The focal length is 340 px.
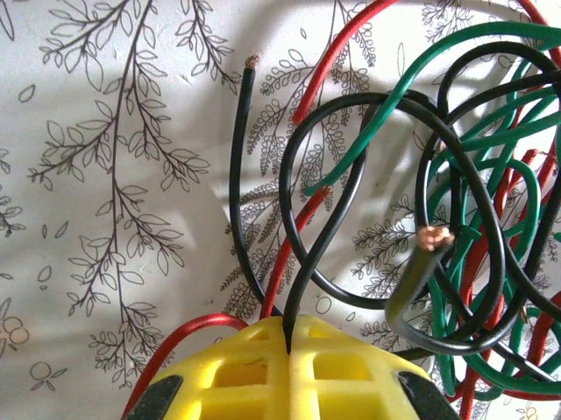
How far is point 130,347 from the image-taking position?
0.11 m

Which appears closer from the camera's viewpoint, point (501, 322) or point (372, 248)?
point (501, 322)

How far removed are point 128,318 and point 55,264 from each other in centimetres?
2.6

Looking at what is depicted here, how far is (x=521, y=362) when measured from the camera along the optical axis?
10.5cm

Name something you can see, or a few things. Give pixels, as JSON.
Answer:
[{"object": "red cable", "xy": [280, 269]}, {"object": "black cable", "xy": [326, 229]}]

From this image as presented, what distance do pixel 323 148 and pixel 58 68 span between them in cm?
7.7

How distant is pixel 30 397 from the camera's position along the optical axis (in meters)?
0.10

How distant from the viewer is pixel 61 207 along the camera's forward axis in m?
0.10

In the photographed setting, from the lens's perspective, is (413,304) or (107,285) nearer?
(107,285)

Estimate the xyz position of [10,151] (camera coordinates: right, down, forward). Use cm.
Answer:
(-7.3, -1.6, 9.1)

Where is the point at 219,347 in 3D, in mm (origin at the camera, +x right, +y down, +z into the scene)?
(-14, 30, 75)

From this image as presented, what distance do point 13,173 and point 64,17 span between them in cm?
4.4

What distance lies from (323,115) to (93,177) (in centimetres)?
6.7

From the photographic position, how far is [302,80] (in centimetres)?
10.4

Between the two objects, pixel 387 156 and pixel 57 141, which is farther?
pixel 387 156

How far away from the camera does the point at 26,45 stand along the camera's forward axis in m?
0.09

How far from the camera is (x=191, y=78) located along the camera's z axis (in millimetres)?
97

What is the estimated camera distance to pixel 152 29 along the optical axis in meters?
0.09
